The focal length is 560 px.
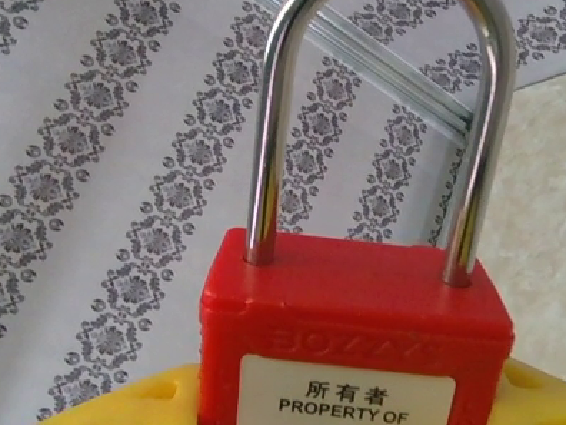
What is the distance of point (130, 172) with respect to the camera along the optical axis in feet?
2.137

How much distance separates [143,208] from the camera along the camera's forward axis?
2.150 feet

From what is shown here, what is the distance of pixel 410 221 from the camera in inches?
32.64

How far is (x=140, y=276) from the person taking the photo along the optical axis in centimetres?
64.8

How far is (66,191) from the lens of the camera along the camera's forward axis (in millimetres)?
619

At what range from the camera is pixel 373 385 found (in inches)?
2.73

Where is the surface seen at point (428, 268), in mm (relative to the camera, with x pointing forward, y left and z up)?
(77, -20, -8)

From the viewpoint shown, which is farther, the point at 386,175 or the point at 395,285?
the point at 386,175

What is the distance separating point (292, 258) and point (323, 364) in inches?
0.58

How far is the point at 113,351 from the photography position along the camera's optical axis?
629mm

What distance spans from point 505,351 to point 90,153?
24.47 inches

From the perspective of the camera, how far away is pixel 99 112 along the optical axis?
0.640m

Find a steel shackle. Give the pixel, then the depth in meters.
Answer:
(459, 243), 0.073 meters

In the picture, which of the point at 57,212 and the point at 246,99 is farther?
the point at 246,99

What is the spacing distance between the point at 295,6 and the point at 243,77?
2.233 feet

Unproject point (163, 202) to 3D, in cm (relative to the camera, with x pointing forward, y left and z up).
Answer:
(66.6, 14.0, 1.2)

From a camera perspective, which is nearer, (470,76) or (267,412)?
(267,412)

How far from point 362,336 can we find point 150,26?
26.55 inches
